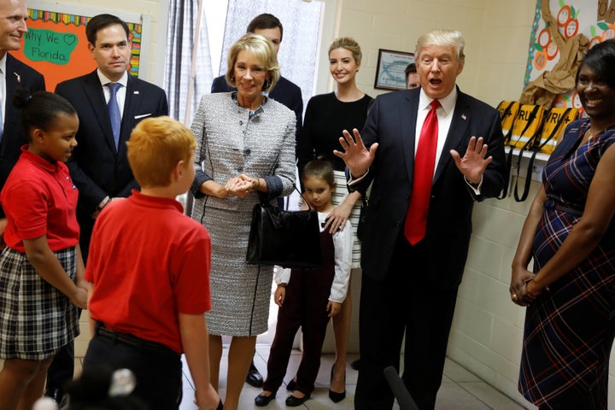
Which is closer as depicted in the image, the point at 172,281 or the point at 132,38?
the point at 172,281

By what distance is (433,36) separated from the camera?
8.63 ft

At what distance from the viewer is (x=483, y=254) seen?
13.3ft

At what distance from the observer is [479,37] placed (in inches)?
168

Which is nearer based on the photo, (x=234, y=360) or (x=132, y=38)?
(x=234, y=360)

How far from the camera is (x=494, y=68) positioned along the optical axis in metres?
4.12

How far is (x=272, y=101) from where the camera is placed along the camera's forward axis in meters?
2.92

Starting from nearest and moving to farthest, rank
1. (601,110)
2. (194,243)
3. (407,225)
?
(194,243) → (601,110) → (407,225)

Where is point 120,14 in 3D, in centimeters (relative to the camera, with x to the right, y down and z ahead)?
(-98, -100, 344)

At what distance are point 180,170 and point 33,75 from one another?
141 centimetres

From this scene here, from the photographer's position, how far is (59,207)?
2.38 meters

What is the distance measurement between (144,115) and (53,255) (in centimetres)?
93

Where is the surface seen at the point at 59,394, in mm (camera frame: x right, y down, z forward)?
(-1137, 867, 3006)

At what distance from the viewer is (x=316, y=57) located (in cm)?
423

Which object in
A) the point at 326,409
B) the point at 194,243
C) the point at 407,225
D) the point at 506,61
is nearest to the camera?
the point at 194,243

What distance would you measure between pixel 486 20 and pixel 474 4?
4.9 inches

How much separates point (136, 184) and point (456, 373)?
2311mm

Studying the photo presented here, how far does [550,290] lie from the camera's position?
241cm

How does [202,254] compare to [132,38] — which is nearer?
[202,254]

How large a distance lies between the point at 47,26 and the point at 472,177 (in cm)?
229

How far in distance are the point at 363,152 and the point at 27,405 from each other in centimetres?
164

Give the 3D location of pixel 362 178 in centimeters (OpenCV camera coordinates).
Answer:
(23, -11, 271)

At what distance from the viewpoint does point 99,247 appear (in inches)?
72.6
